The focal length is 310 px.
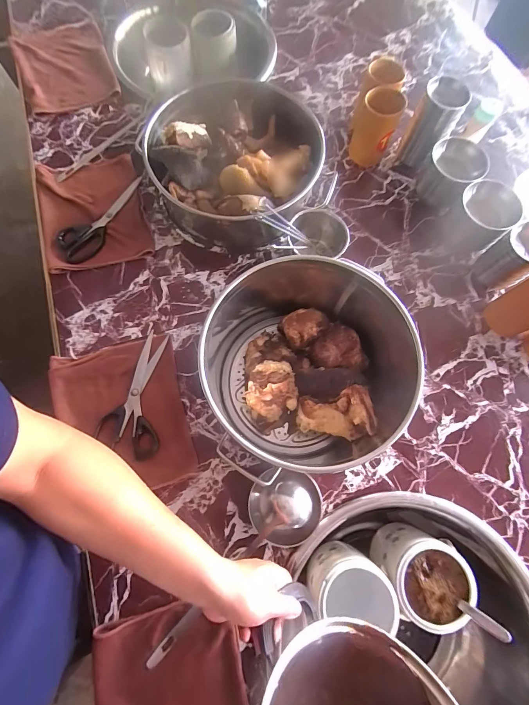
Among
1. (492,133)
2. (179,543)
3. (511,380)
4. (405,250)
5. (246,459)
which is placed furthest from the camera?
(492,133)

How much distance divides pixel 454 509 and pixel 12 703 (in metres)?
0.583

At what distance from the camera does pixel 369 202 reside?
725 mm

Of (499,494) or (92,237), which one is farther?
(92,237)

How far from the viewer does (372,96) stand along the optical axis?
2.191 ft

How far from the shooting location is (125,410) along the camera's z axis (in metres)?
0.556

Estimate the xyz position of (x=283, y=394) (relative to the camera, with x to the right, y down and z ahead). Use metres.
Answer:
(0.038, 0.083, 0.609)

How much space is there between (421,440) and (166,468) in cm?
45.8

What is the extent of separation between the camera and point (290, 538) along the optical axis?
1.604ft

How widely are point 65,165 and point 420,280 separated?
0.840m

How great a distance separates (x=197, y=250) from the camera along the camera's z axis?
0.668 metres

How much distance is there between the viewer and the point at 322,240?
69.9 centimetres

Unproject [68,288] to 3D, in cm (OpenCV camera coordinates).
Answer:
(-39.7, -13.0, 62.7)

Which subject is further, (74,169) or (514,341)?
(74,169)

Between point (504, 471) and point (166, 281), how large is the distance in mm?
734

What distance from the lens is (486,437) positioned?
1.876 feet

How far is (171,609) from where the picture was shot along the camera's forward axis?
18.82 inches

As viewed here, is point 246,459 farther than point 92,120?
No

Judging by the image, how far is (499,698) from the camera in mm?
495

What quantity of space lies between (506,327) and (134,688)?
87.1cm

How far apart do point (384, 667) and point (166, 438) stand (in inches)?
19.54

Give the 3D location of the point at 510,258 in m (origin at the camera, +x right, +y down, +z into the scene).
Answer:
(0.478, -0.183, 0.602)

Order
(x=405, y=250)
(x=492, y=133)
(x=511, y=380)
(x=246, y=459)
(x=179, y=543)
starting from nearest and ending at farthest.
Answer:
(x=179, y=543)
(x=246, y=459)
(x=511, y=380)
(x=405, y=250)
(x=492, y=133)
